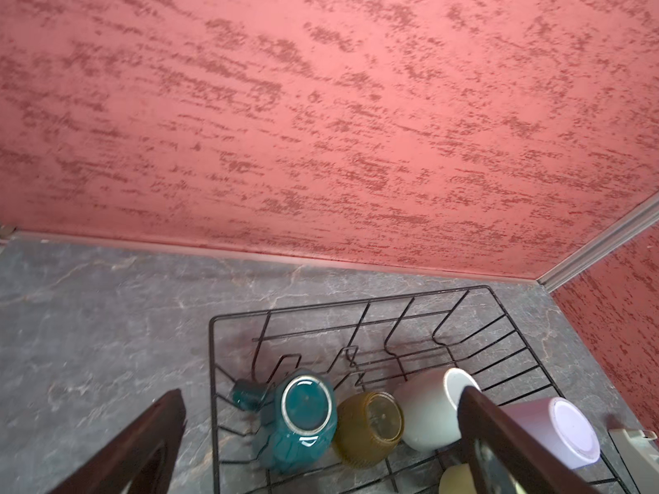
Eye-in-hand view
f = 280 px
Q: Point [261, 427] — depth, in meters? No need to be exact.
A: 0.27 meters
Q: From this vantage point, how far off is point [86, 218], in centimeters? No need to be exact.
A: 42 centimeters
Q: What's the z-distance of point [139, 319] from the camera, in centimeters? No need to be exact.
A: 38 centimeters
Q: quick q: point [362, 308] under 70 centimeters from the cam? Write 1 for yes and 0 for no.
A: 1
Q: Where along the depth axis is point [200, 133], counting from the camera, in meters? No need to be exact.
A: 0.35 meters
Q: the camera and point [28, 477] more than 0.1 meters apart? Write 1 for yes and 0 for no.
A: 1
